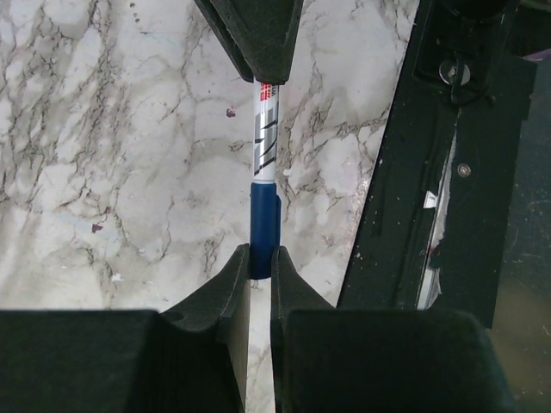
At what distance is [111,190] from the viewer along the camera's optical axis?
28.8 cm

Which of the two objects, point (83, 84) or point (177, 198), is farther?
point (83, 84)

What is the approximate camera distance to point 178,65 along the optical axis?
0.318 meters

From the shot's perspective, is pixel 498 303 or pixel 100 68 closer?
pixel 498 303

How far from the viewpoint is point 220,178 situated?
294 millimetres

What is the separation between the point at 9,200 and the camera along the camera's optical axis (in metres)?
0.282

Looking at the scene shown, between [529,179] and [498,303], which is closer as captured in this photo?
[498,303]

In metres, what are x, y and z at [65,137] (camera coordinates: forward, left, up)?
(0.297, 0.189, 0.065)

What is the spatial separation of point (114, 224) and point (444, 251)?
10.98 inches

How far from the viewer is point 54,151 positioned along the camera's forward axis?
0.964ft

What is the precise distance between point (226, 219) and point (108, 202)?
0.333 feet

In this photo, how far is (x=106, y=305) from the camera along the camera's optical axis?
0.266m

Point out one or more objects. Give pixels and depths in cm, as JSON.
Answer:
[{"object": "cap", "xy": [263, 215], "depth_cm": 14.0}]

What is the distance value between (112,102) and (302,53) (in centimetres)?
18.5

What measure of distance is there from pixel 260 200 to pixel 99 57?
28.0 centimetres

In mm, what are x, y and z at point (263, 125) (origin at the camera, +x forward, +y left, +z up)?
(132, 6, 34)

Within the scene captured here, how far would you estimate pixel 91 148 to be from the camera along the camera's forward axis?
29.6cm

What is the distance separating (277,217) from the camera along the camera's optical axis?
146mm
